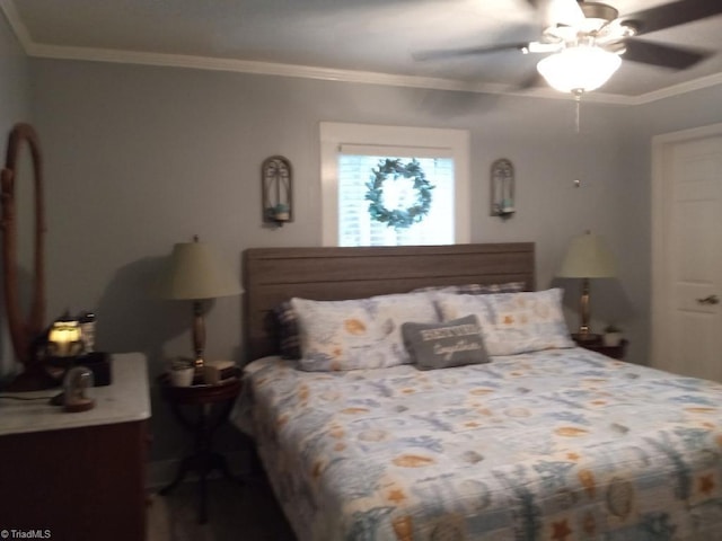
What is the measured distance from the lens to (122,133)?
3125 mm

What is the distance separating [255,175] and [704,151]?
3009 mm

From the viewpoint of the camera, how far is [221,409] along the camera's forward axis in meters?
3.26

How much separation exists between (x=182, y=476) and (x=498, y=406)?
5.79ft

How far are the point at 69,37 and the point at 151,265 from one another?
120cm

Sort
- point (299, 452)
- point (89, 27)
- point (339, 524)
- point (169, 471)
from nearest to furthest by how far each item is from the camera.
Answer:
1. point (339, 524)
2. point (299, 452)
3. point (89, 27)
4. point (169, 471)

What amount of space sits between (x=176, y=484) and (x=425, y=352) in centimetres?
150

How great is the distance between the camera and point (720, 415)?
83.1 inches

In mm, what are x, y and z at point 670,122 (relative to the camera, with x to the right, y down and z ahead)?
(2150, -1030, 4027)

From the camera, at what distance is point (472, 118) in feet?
12.6

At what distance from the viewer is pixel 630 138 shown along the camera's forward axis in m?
4.29

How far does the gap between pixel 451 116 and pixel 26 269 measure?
8.54 ft

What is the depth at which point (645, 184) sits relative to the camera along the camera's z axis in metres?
4.27

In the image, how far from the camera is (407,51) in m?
3.09

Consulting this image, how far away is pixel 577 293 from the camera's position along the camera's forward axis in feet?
13.6

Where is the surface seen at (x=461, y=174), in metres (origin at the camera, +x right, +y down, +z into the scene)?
(0.67, -0.64, 3.82)

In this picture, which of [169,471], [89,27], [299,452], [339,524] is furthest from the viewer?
[169,471]

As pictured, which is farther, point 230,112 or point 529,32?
point 230,112

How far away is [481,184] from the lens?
3.88 metres

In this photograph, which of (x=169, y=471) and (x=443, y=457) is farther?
(x=169, y=471)

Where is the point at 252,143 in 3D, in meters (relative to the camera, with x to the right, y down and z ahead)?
(-0.63, -0.73, 3.36)

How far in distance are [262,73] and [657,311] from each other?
10.7 feet

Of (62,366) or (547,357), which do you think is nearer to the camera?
(62,366)
